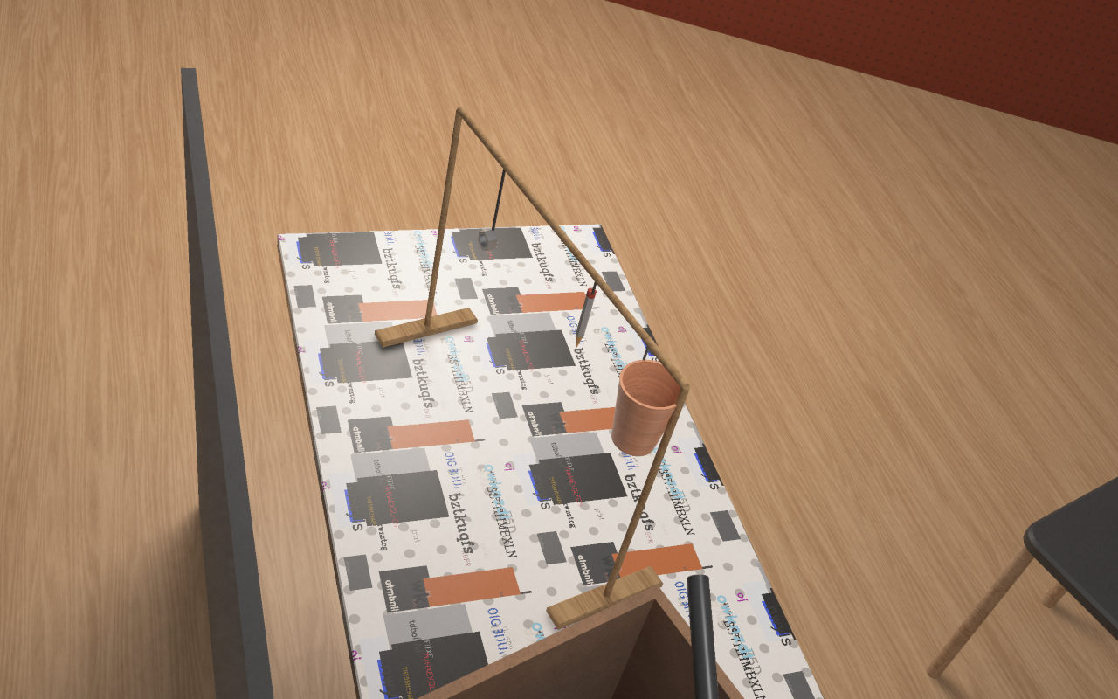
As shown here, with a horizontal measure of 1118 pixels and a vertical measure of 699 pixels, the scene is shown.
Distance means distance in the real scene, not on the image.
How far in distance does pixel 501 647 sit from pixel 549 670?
214 mm

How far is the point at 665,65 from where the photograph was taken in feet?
12.848

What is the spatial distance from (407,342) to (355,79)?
6.469 feet

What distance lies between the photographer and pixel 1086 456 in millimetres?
2902

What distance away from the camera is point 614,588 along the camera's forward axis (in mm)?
1477

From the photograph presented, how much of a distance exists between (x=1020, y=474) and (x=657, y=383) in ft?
6.098

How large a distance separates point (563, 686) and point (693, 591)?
0.748 feet

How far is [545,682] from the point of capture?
3.977 ft

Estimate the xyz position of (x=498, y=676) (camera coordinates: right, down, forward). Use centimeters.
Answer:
(-5.9, 32.0, 113.0)

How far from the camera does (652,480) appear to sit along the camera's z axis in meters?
1.304

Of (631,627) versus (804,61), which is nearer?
(631,627)

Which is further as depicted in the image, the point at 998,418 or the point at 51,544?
the point at 998,418

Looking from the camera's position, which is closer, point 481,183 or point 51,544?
point 51,544

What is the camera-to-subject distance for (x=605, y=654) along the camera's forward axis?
125.5 centimetres

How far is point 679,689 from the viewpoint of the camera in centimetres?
123.3

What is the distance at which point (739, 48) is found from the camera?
4.102m

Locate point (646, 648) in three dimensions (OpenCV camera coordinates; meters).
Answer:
(0.096, 0.328, 1.266)

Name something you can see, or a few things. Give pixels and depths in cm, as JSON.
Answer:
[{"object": "pencil", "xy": [584, 315], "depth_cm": 134.6}]
